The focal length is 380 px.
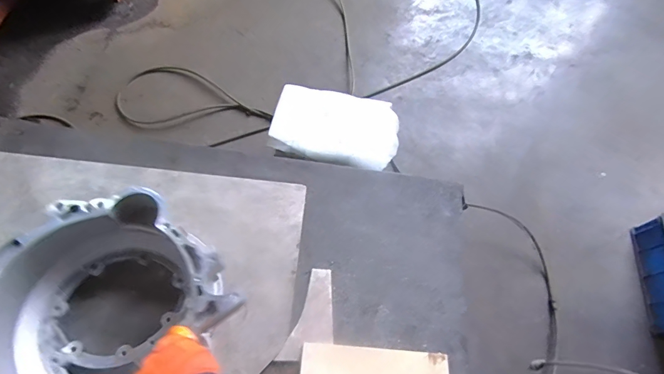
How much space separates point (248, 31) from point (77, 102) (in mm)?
727

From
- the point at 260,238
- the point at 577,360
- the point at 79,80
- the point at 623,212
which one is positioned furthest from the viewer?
the point at 79,80

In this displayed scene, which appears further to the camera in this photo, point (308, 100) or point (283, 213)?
point (308, 100)

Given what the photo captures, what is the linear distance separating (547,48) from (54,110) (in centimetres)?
197.2

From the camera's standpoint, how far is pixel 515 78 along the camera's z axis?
1.559m

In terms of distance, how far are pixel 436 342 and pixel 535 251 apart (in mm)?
652

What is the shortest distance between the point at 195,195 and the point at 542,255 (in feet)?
3.602

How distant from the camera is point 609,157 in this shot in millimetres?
1400

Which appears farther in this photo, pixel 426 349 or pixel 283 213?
pixel 283 213

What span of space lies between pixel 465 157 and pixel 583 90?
0.544 meters

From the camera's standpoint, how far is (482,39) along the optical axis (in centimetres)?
162.7

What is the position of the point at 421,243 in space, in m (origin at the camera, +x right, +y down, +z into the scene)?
(0.212, 0.132, 0.889)

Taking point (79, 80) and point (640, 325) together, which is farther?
point (79, 80)

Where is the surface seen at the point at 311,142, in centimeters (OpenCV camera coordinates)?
(-6.0, -12.5, 107.3)

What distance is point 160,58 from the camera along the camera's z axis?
1578 mm

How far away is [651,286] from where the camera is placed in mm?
1200

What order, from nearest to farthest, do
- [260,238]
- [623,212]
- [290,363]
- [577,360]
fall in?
[290,363], [260,238], [577,360], [623,212]

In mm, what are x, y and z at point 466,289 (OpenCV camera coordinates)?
(429, 325, 1200)

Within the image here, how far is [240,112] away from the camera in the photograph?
4.869 ft

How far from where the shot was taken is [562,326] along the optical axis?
1143mm

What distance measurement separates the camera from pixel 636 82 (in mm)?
1488

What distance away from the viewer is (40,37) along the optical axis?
61.88 inches

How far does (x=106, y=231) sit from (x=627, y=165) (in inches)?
64.66
